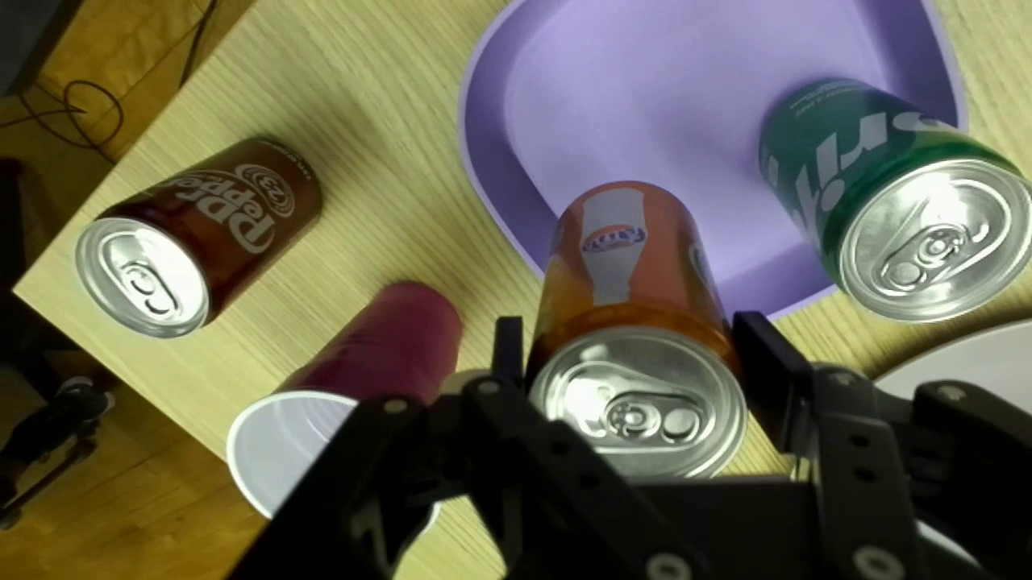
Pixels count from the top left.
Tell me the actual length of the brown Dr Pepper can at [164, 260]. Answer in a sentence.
It's 110 millimeters long.
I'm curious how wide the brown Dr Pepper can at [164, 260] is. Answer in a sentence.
I'd say 54 millimeters.
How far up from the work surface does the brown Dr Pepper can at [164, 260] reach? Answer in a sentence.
Its top is 105 millimeters up.
